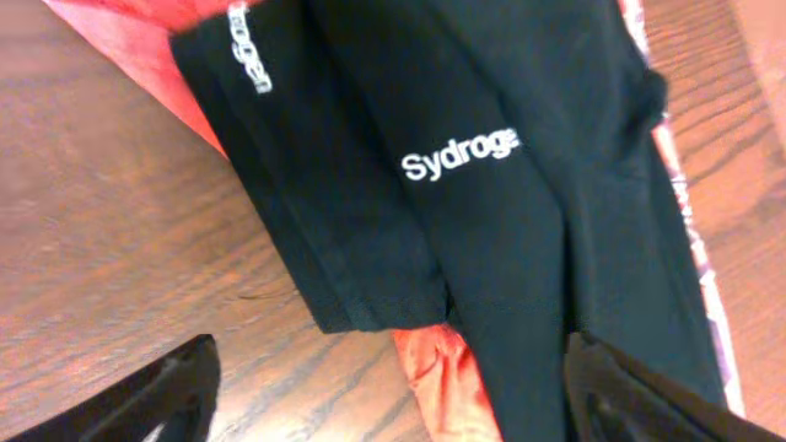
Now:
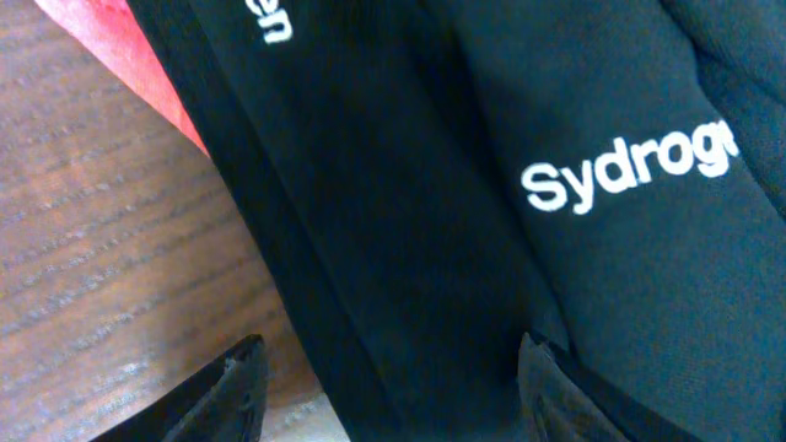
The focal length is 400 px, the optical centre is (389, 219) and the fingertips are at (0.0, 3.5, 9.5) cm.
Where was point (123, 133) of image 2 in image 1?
[175, 143]
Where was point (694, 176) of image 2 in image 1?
[490, 158]
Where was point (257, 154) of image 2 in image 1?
[255, 155]
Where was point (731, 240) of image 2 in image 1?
[515, 194]
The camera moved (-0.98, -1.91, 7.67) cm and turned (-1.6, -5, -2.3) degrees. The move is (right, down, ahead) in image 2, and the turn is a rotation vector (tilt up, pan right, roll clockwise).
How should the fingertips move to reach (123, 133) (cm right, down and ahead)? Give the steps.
Match in image 1: (175, 143)
Lens distortion: small
Corrected for the turn = (175, 143) rotated by (1.6, 5, 2.3) degrees = (220, 127)
Disparity in x = 220 − 123 = 97 px
Pixels from centre = 220 − 389 = -169 px
Depth = (focal length × move right − pixels from centre × move ahead) ÷ disparity = (400 × (-0.98) − (-169) × 7.67) ÷ 97 = (-392 − (-1296.23)) ÷ 97 = 904.23 ÷ 97 = 9.3 cm
Right of the camera = (x − centre x) × depth ÷ focal length = (123 − 389) × 9.3 ÷ 400 = -6.2 cm
Down from the camera = (y − centre y) × depth ÷ focal length = (133 − 219) × 9.3 ÷ 400 = -2.0 cm
Offset = (right, down, depth) − fingertips = (-6.2, -2.0, 9.3) − (0.0, 3.5, 9.5) = (-6.2, -5.5, -0.2) cm
Between the fingers? no
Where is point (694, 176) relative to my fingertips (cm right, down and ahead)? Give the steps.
Match in image 1: (490, 158)
Lens distortion: small
Corrected for the turn = (490, 158) rotated by (1.6, 5, 2.3) degrees = (531, 150)
Disparity in x = 531 − 694 = -163 px
Pixels from centre = 531 − 389 = 142 px
Depth = (focal length × move right − pixels from centre × move ahead) ÷ disparity = (400 × (-0.98) − 142 × 7.67) ÷ (-163) = (-392 − 1089.14) ÷ (-163) = -1481.14 ÷ (-163) = 9.1 cm
Right of the camera = (x − centre x) × depth ÷ focal length = (694 − 389) × 9.1 ÷ 400 = 6.9 cm
Down from the camera = (y − centre y) × depth ÷ focal length = (176 − 219) × 9.1 ÷ 400 = -1.0 cm
Offset = (right, down, depth) − fingertips = (6.9, -1.0, 9.1) − (0.0, 3.5, 9.5) = (6.9, -4.5, -0.4) cm
Between the fingers? no
